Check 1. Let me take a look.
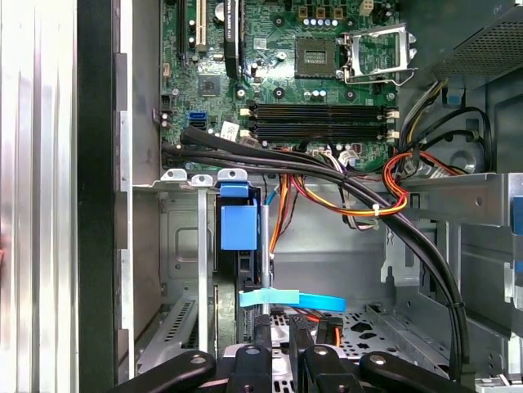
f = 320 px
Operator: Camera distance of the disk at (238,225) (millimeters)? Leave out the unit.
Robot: 191
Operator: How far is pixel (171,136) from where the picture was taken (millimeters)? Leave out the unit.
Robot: 326
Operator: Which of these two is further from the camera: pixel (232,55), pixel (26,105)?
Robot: pixel (26,105)
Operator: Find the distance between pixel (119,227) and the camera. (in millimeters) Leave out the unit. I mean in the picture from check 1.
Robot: 176
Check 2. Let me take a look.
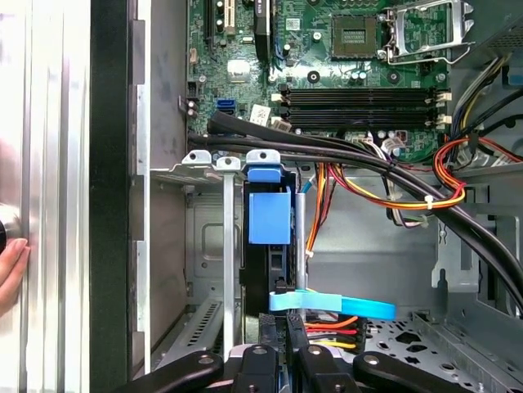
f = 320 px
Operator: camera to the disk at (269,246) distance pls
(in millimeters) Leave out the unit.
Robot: 169
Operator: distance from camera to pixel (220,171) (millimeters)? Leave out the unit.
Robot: 168
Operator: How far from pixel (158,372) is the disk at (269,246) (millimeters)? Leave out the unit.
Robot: 84
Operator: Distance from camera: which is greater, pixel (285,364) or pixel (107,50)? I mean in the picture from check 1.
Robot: pixel (285,364)
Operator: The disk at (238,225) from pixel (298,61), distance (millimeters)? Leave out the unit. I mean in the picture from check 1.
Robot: 218
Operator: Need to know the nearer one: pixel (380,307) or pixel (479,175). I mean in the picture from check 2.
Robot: pixel (380,307)
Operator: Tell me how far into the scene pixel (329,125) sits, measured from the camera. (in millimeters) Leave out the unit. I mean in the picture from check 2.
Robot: 296
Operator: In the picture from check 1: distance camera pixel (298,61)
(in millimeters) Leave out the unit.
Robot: 333
